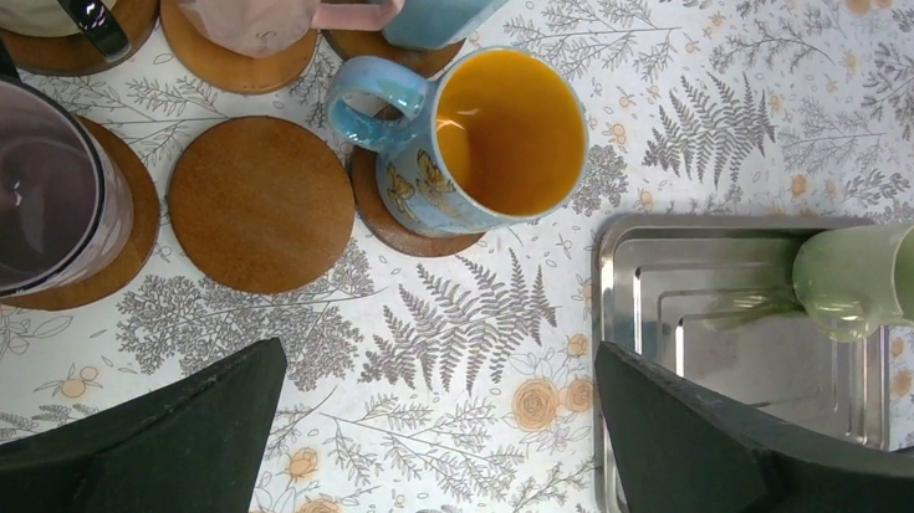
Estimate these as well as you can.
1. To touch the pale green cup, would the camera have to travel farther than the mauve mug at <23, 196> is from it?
Yes.
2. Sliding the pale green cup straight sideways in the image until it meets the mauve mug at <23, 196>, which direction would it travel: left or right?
Left.
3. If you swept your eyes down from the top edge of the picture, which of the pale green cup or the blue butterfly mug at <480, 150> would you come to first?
The blue butterfly mug.
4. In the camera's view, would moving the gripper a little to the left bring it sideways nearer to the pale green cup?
No.
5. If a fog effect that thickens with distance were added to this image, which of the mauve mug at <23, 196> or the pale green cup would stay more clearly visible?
The mauve mug.
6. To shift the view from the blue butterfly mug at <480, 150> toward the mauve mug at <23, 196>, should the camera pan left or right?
Left.
